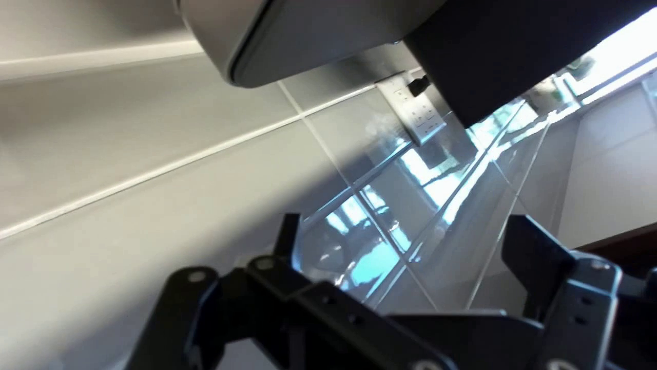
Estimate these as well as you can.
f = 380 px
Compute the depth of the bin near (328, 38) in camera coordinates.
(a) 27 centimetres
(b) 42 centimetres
(a)
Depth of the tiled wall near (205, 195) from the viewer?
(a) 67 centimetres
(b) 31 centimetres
(b)
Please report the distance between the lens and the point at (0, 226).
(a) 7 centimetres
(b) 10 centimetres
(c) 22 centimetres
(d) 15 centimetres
(c)
